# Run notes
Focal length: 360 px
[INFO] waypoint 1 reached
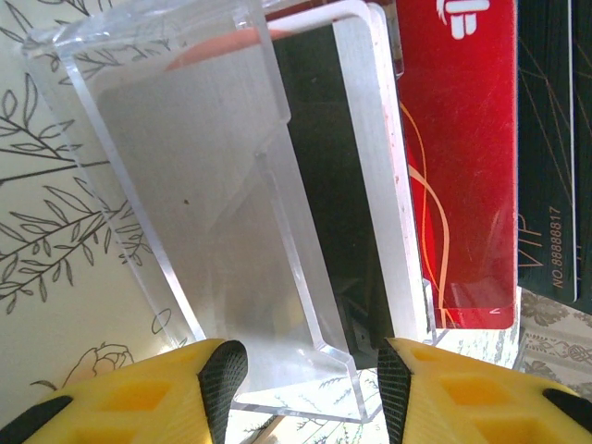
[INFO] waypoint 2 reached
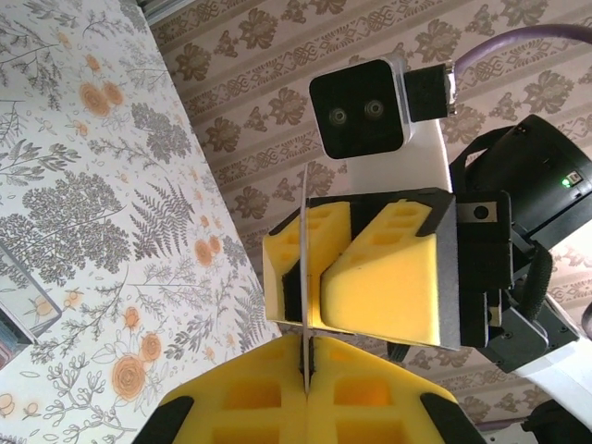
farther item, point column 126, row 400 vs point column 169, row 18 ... Point column 169, row 18
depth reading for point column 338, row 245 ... 14 cm
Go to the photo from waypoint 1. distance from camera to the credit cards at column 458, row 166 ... 8 cm
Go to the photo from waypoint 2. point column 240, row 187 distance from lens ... 70 cm
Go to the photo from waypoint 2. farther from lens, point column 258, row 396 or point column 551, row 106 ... Point column 551, row 106
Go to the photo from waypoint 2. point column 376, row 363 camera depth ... 7 cm
